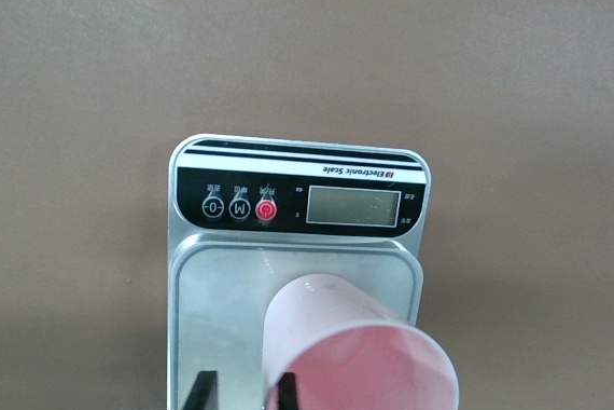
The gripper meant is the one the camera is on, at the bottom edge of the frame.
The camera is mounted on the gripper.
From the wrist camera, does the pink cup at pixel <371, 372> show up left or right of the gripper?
right
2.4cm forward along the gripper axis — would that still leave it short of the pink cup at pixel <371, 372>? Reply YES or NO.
YES
